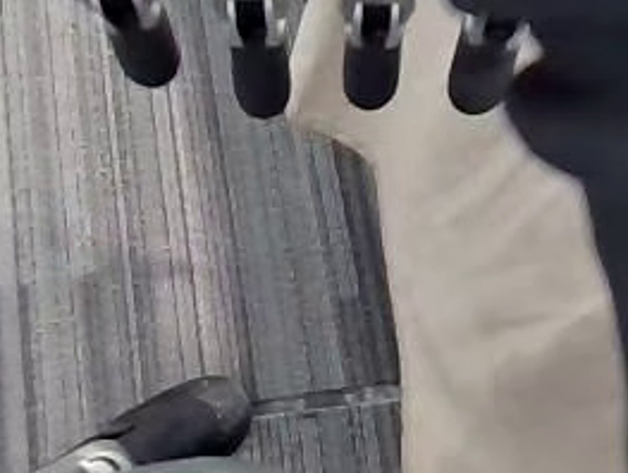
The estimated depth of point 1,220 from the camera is 21.2 in.
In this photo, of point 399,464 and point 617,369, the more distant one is point 399,464.
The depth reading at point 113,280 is 21.2 in.
